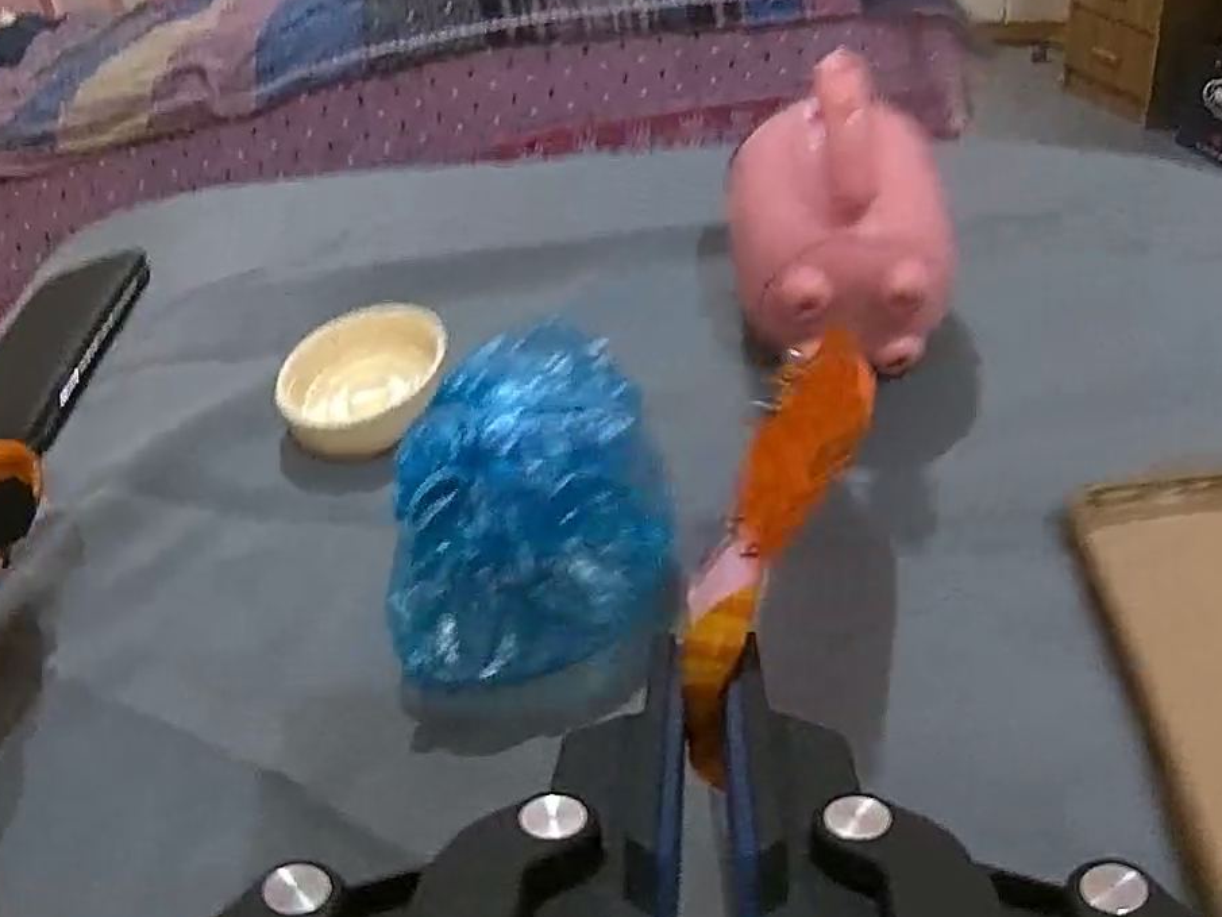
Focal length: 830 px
the blue plastic bag at pixel [534, 507] real width	2.6 in
